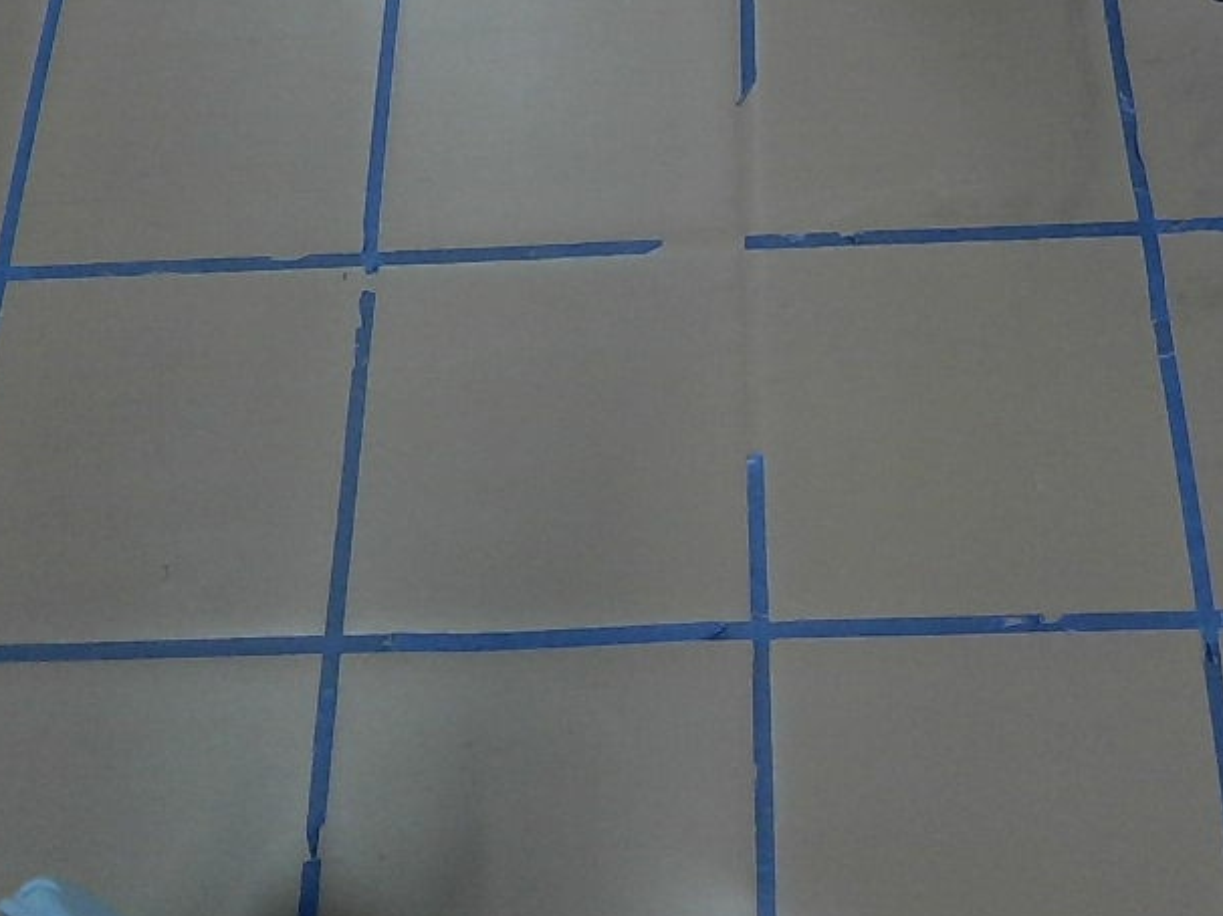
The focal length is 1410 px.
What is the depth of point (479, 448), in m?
0.837
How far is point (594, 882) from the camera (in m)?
0.741
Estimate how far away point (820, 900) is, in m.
0.722
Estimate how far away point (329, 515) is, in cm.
82.6
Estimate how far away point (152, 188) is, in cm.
93.0
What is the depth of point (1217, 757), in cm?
74.6
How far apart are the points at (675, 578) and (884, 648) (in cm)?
12.3
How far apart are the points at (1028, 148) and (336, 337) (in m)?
0.452
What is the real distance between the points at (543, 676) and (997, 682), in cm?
24.9
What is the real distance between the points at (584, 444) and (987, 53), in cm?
37.1
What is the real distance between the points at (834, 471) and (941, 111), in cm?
25.0
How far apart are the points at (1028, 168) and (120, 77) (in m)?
0.611
